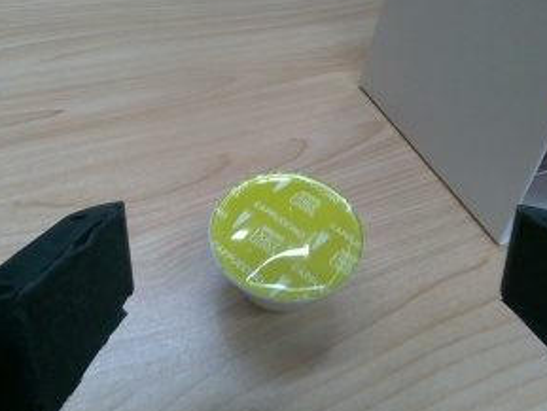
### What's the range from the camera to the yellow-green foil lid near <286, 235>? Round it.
14 cm

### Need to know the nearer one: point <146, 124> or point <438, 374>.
point <438, 374>

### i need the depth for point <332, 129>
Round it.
23 cm

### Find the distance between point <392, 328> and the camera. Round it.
16 cm

